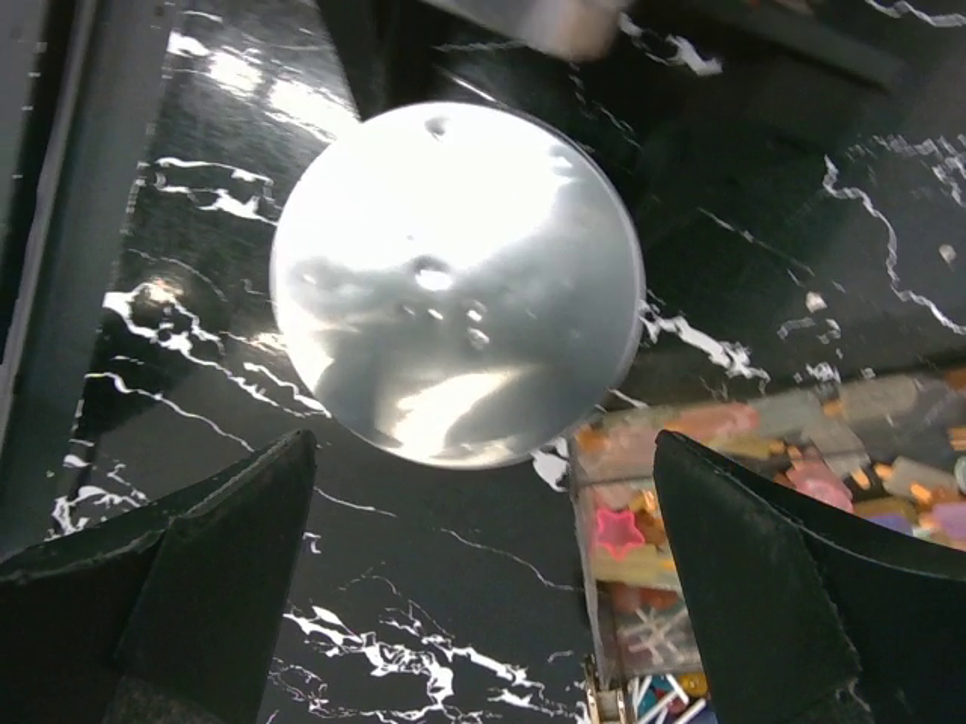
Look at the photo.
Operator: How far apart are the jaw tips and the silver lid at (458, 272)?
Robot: 45 millimeters.
